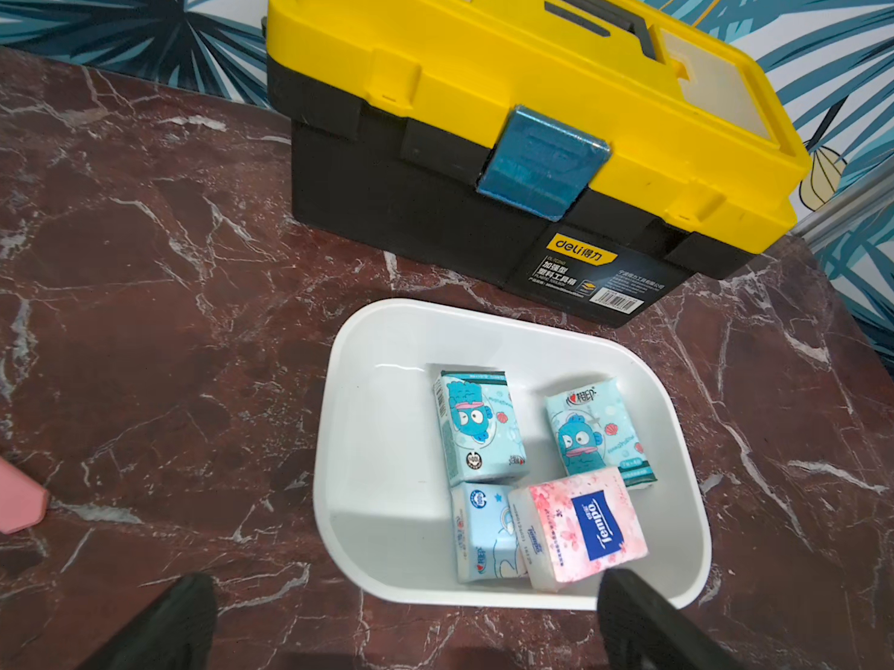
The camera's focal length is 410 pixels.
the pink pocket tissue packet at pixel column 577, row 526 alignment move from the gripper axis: right: 10.0 cm; down: 10.1 cm
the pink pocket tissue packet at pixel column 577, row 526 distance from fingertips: 17.8 cm
